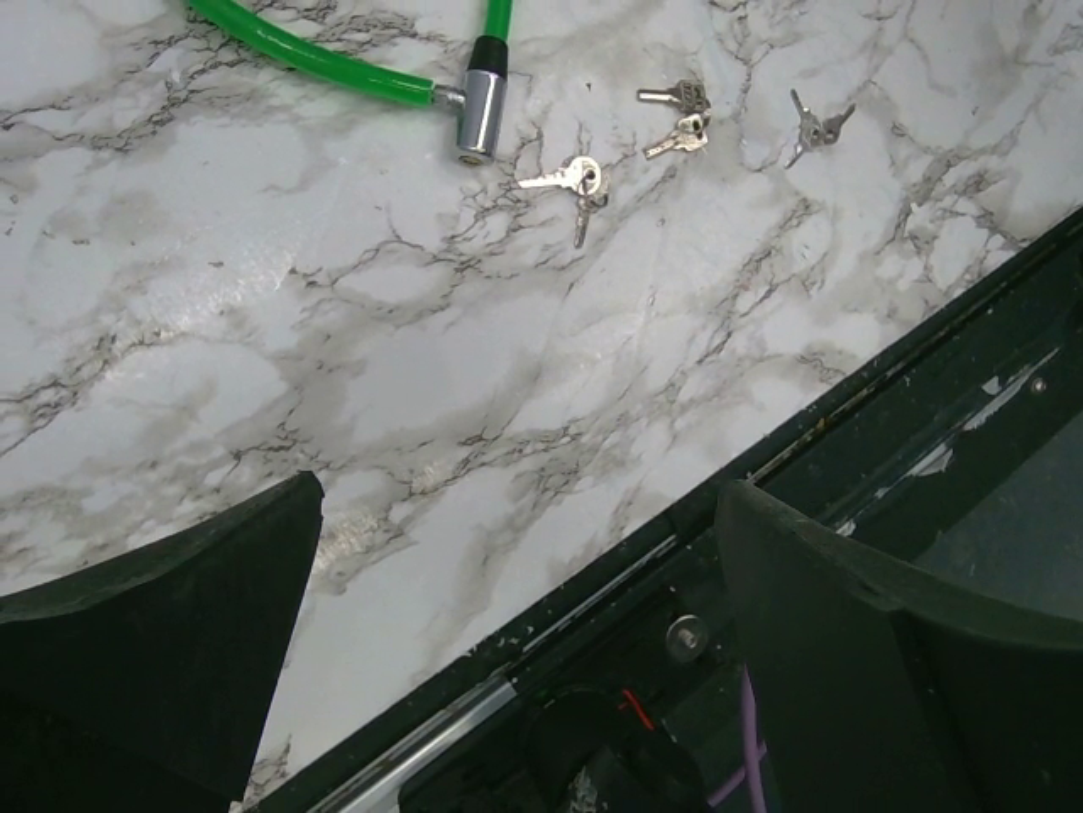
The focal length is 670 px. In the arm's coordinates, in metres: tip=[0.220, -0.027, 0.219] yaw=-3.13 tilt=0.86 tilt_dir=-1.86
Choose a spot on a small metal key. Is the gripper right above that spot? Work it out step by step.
Small metal key: at (689, 136)
Going straight down, the gripper lands at: (405, 426)
Offset right in the picture ≈ 0.162 m
Offset up in the picture ≈ 0.162 m
Picture right, in the arm's axes = (cos(yaw), sin(yaw)) = (cos(-3.13), sin(-3.13)) = (-1.000, -0.012)
Picture up, in the arm's axes = (-sin(yaw), cos(yaw)) = (0.012, -1.000)
Move = offset right · picture right + offset up · picture up = 0.162 · (-1.000, -0.012) + 0.162 · (0.012, -1.000) = (-0.160, -0.164) m
New position = tip + move = (0.220, -0.027) + (-0.160, -0.164) = (0.060, -0.191) m
Length of the move = √((-0.160)² + (-0.164)²) = 0.229 m
Lined up (within 0.02 m)? 0.229 ≥ 0.02, so no
